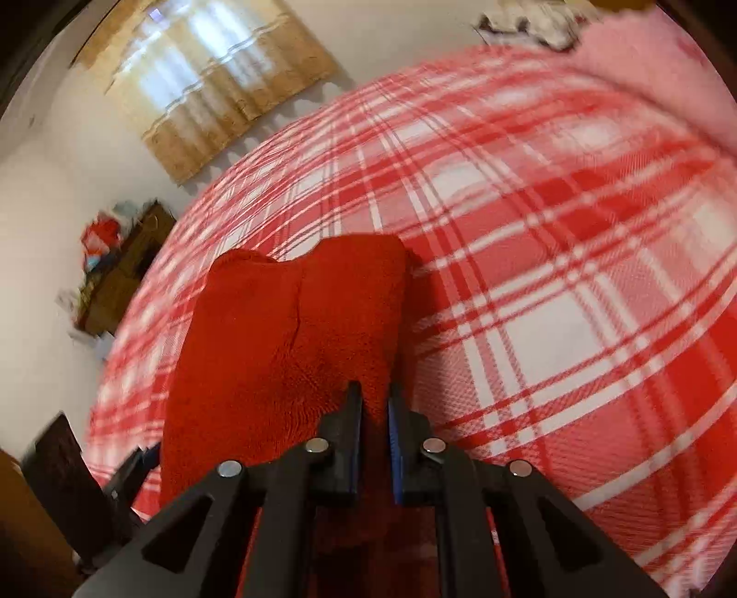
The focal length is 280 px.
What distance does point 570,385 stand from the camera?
0.102m

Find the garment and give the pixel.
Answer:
(286, 345)

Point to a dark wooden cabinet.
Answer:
[124, 272]

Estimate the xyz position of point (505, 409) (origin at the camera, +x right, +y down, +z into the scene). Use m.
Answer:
(0.060, 0.043, 0.113)

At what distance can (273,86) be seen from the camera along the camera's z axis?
123.9 centimetres

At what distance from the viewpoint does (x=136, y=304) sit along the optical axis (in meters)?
0.656

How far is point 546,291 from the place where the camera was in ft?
0.429

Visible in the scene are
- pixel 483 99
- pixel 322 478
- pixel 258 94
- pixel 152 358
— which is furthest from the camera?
pixel 258 94

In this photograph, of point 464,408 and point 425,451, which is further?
point 464,408

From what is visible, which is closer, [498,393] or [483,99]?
[498,393]

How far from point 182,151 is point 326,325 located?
2.210m

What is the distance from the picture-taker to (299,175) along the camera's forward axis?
419mm

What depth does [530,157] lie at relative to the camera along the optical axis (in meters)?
0.190

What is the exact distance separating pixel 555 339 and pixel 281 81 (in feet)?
6.388

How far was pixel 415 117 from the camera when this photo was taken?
347 mm

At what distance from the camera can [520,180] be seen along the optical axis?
7.12 inches

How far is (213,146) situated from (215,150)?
0.033 m

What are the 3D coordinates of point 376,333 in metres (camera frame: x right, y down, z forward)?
(0.002, 0.009, 0.135)

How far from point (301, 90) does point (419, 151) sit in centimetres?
167.6
